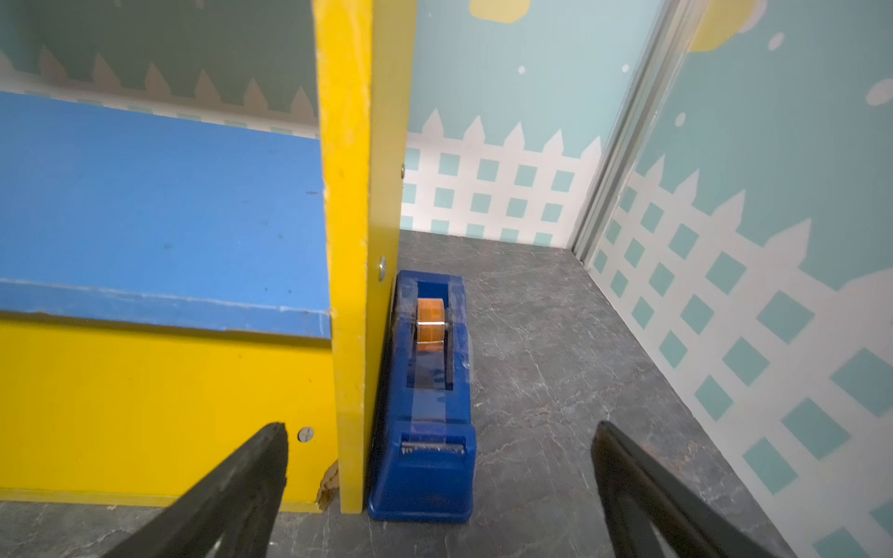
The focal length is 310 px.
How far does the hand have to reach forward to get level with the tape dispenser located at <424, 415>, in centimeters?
approx. 6.1cm
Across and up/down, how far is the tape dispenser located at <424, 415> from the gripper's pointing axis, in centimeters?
left by 0.9cm, then down by 5.9cm
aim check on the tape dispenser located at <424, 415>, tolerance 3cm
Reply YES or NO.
NO
